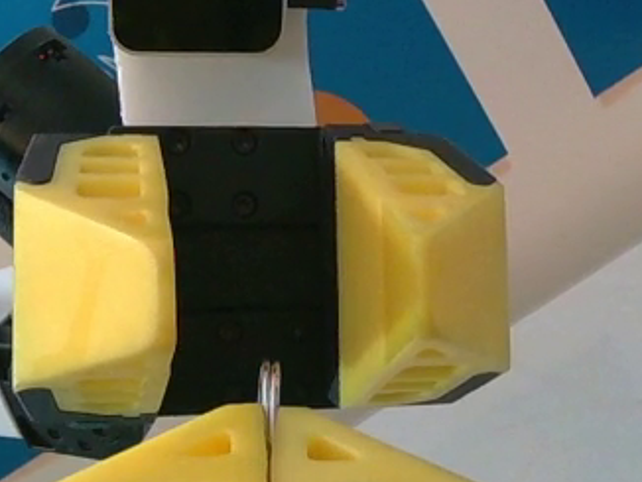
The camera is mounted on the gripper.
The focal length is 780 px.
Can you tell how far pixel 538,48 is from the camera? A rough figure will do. 79 centimetres
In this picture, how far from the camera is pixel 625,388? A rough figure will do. 65 centimetres
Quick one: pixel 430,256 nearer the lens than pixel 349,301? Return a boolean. True
